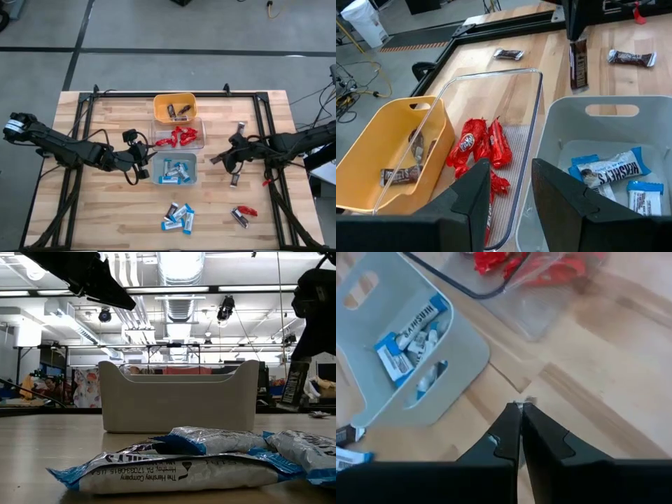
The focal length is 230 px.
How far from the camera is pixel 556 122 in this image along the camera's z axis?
298 millimetres

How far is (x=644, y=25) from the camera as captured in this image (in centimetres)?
47.5

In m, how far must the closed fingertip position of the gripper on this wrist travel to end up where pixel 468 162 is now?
0.254

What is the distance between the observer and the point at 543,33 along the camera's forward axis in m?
0.567

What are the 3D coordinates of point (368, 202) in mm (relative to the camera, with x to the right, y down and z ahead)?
(-224, 127, 358)

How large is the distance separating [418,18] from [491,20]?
3896 mm

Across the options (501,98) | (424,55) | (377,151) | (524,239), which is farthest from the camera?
(424,55)

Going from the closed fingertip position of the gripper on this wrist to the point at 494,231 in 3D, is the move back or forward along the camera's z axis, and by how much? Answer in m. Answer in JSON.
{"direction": "forward", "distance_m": 0.172}

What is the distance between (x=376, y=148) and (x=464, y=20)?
10.755 ft

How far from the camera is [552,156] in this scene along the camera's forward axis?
29.9 centimetres

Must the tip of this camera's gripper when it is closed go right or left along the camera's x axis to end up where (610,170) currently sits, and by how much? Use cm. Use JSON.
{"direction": "right", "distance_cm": 11.9}

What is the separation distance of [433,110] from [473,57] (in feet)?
0.900

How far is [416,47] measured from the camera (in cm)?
309.0

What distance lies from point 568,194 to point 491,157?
274mm

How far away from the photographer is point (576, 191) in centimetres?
7.2

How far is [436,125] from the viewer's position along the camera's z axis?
1.343 ft

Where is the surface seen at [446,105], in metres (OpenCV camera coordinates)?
(-0.125, -0.043, 0.488)

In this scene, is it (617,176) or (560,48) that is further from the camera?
(560,48)

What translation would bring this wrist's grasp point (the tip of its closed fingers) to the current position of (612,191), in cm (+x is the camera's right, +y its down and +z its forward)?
(12.2, 5.6, 15.9)

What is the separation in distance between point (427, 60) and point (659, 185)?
9.386 feet

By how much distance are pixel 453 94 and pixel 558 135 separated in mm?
285

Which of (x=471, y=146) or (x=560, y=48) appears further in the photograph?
(x=560, y=48)

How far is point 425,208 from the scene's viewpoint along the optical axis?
0.199 feet

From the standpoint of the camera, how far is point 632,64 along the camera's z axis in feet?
1.344

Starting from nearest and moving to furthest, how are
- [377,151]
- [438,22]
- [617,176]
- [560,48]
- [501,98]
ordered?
[617,176] → [377,151] → [501,98] → [560,48] → [438,22]

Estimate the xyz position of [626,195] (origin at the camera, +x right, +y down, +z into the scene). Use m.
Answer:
(0.138, 0.079, 0.263)

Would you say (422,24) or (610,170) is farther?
(422,24)
